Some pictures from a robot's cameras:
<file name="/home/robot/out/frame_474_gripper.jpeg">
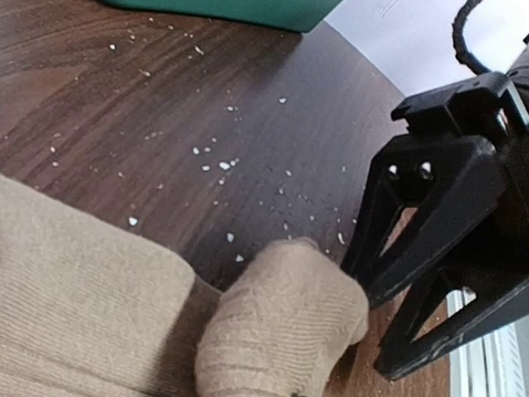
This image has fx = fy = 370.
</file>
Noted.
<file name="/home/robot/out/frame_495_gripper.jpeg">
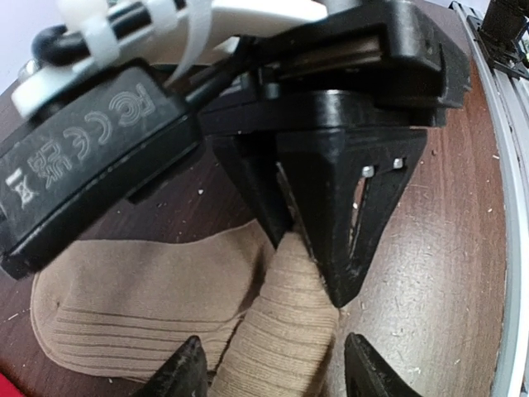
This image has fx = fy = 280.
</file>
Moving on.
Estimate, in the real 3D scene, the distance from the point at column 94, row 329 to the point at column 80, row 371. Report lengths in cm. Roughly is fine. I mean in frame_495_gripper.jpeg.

3 cm.

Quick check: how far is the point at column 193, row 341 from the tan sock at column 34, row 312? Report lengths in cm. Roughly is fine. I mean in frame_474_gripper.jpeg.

5 cm.

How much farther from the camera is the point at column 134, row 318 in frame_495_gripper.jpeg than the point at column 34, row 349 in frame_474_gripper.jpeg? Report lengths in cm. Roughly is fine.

6 cm.

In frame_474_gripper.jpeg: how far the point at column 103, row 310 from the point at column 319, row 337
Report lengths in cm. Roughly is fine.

6 cm.

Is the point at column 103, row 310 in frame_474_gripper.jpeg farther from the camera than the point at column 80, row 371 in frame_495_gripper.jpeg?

No.

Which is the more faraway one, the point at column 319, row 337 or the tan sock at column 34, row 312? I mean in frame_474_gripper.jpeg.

The point at column 319, row 337.

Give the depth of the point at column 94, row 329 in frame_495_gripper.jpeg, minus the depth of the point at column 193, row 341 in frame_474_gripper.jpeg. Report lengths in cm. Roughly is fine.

2 cm.

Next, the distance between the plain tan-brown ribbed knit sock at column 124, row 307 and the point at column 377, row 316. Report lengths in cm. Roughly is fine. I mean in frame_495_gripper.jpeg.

13 cm.

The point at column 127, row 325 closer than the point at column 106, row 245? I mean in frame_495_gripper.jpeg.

Yes.

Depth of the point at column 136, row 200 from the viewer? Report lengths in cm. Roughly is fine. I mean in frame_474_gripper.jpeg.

13 cm.

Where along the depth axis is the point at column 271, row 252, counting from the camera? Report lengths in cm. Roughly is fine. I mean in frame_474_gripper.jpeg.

11 cm.

